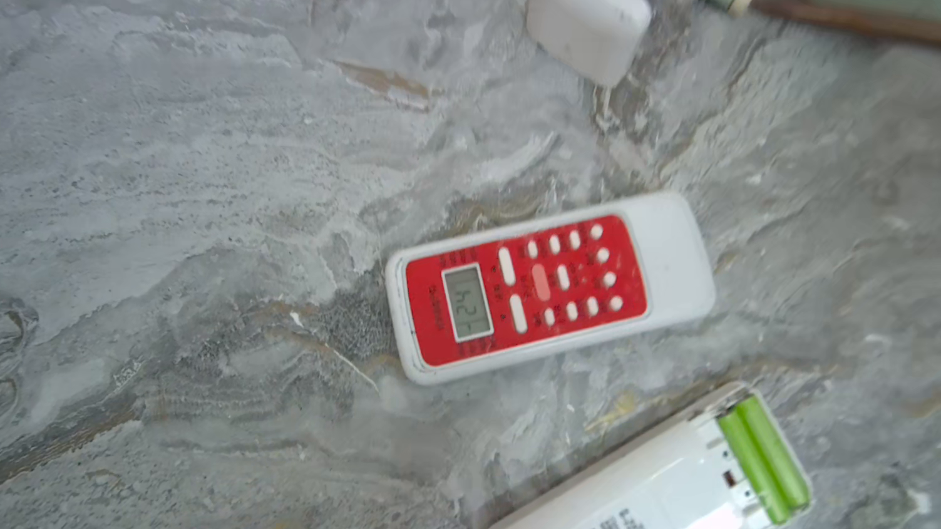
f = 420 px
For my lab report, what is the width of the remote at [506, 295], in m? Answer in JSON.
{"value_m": 0.052}

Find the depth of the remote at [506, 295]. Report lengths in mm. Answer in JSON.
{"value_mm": 171}

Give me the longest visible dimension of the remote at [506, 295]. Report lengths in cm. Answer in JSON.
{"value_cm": 13.2}

